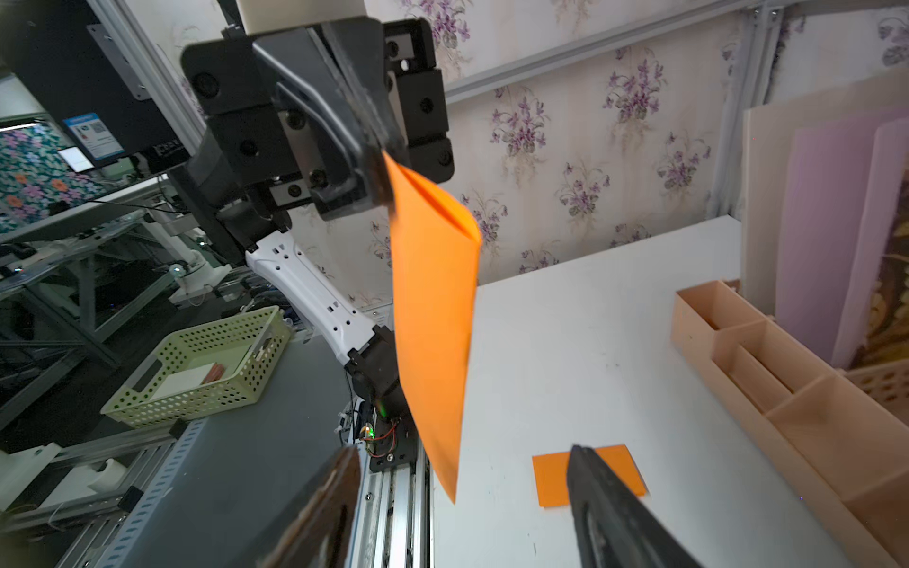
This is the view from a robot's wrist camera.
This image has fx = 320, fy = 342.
The paper at pixel (437, 241): nearer than 16 centimetres to the end effector's fingertips?
yes
